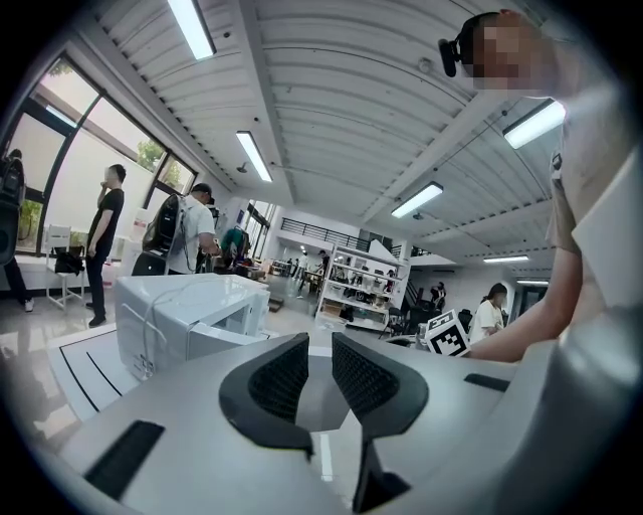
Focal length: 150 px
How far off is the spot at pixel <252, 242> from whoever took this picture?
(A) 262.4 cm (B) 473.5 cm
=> (B)
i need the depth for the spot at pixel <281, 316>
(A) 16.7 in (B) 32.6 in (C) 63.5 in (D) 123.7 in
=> (D)
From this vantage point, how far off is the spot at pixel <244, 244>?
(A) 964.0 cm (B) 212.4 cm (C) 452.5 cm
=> (C)
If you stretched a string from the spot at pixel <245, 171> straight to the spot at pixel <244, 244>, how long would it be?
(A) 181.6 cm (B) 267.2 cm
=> (B)
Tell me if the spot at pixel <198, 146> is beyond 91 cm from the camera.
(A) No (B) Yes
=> (B)
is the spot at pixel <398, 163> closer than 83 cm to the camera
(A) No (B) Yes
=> (A)
